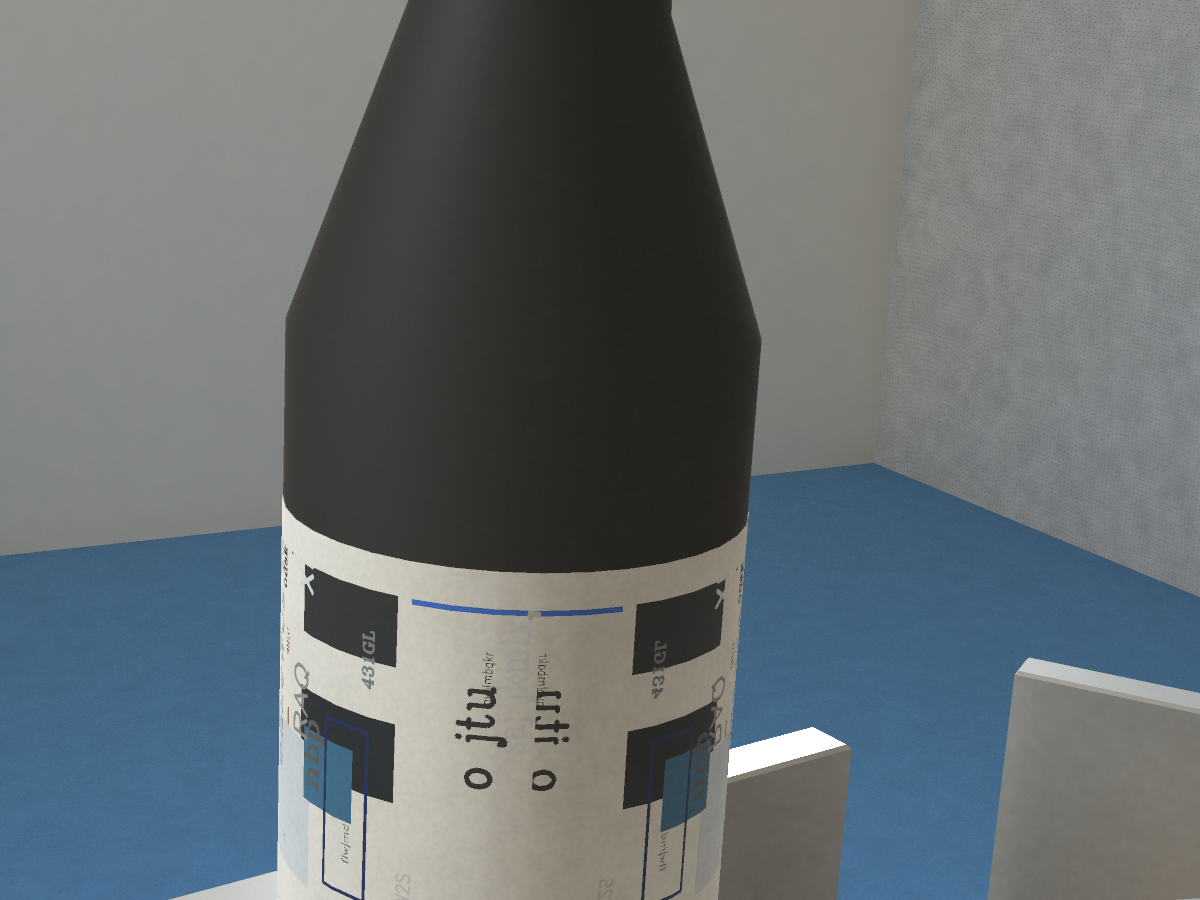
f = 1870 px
Check whether the surface at (581, 406) lies at a greater depth than the surface at (1106, 539). True or false?
False
Is the camera closer to the surface at (996, 349) than to the surface at (26, 627)? True or false?
False
How far is the surface at (628, 254) located from the surface at (676, 343)?
0.01 metres
What depth would a depth sensor at the camera report for the surface at (460, 645)?
0.22 metres
How far does the surface at (26, 627) sit from the surface at (581, 406)?
3.27 metres
How far from the camera would you say the surface at (628, 254) is?
0.21 metres
distance from camera to the surface at (676, 343)?
0.22 metres
